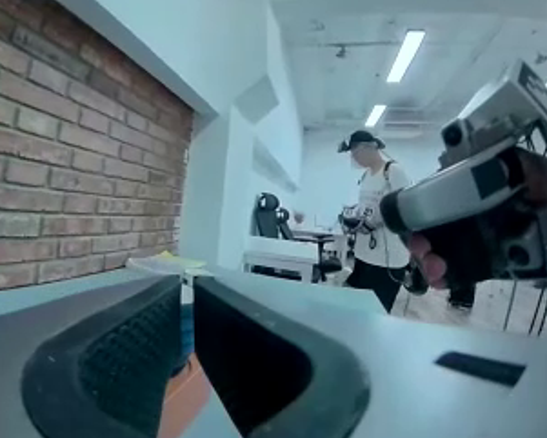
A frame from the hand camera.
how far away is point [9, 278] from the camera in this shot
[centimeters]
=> 41.8
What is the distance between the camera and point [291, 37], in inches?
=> 112.4
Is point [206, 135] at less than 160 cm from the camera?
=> yes
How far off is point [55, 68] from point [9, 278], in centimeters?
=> 49.4
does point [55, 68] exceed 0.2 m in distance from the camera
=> yes
